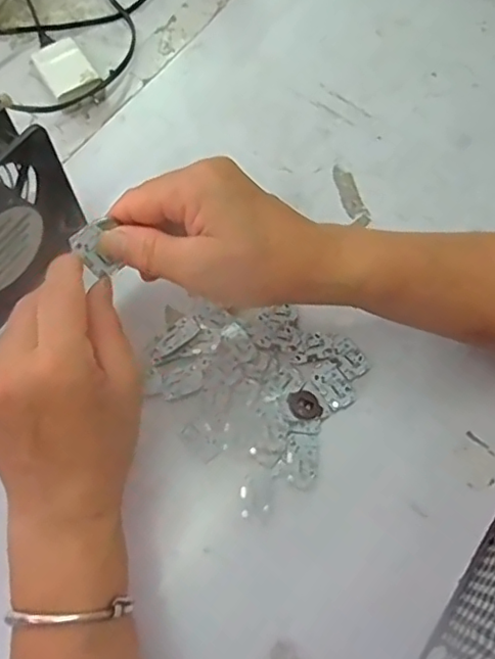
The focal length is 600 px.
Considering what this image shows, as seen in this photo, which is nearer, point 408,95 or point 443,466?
point 443,466

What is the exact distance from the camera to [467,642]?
305mm

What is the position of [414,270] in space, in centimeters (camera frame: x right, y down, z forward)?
(8.3, -3.0, 30.5)

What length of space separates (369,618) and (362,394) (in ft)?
0.398

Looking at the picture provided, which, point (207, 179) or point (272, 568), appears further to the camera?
point (272, 568)

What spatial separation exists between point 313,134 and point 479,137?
123mm

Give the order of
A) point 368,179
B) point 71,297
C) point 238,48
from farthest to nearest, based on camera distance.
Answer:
point 238,48, point 368,179, point 71,297

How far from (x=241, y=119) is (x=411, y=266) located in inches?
8.68

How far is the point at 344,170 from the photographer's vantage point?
1.457ft

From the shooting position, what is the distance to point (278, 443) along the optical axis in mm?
355

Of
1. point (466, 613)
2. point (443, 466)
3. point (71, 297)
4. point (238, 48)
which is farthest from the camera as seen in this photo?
point (238, 48)

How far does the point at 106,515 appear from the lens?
0.279 m

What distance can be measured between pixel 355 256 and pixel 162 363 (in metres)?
0.149

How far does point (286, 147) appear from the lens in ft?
1.476

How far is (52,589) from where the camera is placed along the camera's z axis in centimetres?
26.6

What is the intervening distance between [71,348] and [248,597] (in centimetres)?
17.8

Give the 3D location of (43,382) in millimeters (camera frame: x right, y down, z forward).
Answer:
(-87, 22, 252)

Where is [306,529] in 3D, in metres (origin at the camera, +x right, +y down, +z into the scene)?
(0.032, 0.113, 0.355)

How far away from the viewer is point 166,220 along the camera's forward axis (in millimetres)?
300

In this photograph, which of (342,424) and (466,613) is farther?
(342,424)

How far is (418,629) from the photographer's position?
339 mm

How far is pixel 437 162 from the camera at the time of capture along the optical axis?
44.8 cm

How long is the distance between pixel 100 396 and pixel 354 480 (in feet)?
0.559
